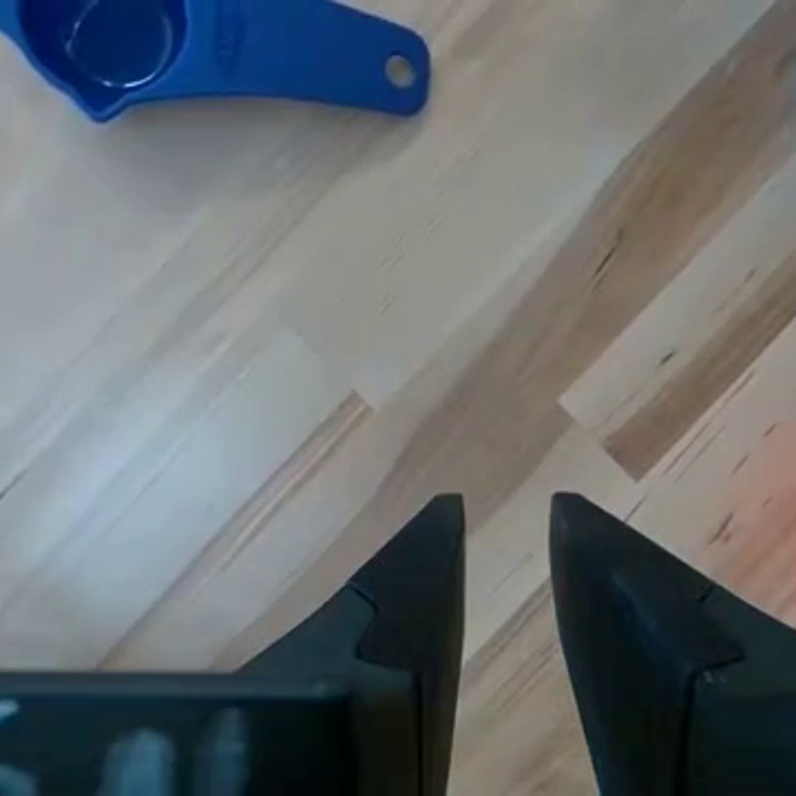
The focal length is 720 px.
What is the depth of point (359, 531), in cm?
26.0
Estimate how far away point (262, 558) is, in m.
0.257
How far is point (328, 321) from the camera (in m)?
0.253
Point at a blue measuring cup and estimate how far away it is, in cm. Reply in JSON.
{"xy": [127, 54], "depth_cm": 23.1}
